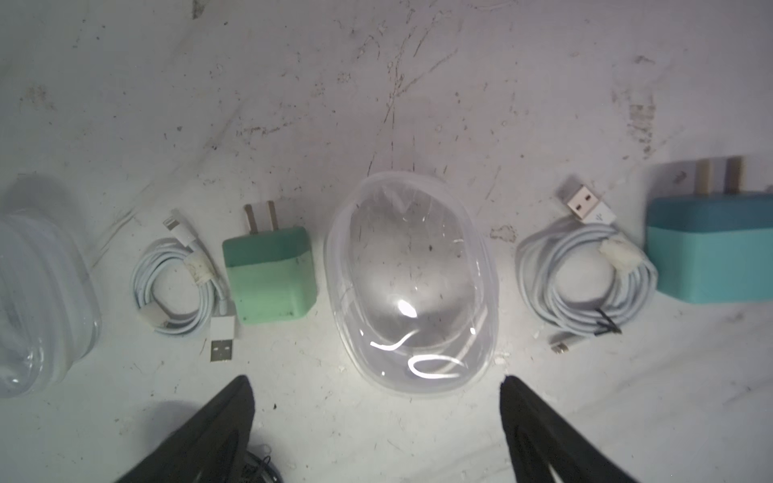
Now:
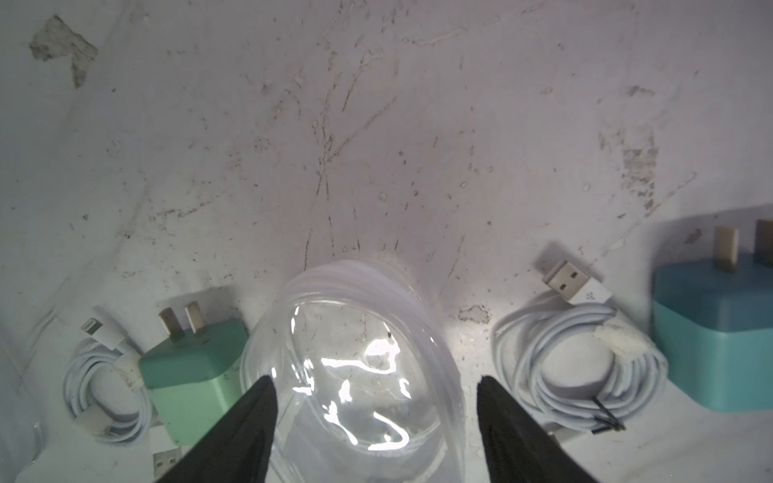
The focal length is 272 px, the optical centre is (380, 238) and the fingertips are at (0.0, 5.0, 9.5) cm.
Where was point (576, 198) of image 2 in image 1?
[592, 140]
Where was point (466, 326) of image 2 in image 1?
[496, 243]
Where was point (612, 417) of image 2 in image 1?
[611, 323]
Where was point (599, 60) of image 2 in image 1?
[615, 34]
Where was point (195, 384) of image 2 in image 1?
[272, 264]
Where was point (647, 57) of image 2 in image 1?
[650, 35]
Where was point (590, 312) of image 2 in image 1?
[598, 229]
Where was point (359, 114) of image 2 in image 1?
[426, 60]
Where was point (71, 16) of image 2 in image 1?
out of view
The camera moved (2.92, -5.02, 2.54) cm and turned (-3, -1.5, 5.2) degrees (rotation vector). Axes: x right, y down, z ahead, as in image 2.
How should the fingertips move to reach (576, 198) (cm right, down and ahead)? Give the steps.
Same point in image 1: (592, 140)
Lens distortion: small
Without the rotation = (592, 140) rotated by (3, 1.5, -5.2) degrees = (598, 101)
Disparity in y = 101 - 198 = -97 px
Pixels from centre = 101 - 238 = -137 px
Depth = (focal length · move down - pixels from centre · move ahead) / disparity = (272 · (-5.02) - (-137) · 2.54) / (-97) = (-1365.44 - (-347.98)) / (-97) = -1017.46 / (-97) = 10.5 cm
Right of the camera = (x - centre x) · depth / focal length = (576 - 380) · 10.5 / 272 = 7.6 cm
Down from the camera = (y - centre y) · depth / focal length = (198 - 238) · 10.5 / 272 = -1.5 cm
Offset = (right, down, depth) - fingertips = (7.6, -1.5, 10.5) - (0.0, 5.0, 9.5) = (7.6, -6.5, 1.0) cm
Would the fingertips close on that exact spot? no
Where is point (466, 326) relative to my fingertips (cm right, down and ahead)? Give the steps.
Same point in image 1: (496, 243)
Lens distortion: small
Without the rotation = (496, 243) rotated by (3, 1.5, -5.2) degrees = (504, 218)
Disparity in y = 218 - 326 = -108 px
Pixels from centre = 218 - 238 = -20 px
Depth = (focal length · move down - pixels from centre · move ahead) / disparity = (272 · (-5.02) - (-20) · 2.54) / (-108) = (-1365.44 - (-50.8)) / (-108) = -1314.64 / (-108) = 12.2 cm
Right of the camera ≈ 3.9 cm
Down from the camera ≈ 3.7 cm
Offset = (right, down, depth) - fingertips = (3.9, 3.7, 12.2) - (0.0, 5.0, 9.5) = (3.9, -1.3, 2.7) cm
Would the fingertips close on that exact spot? no
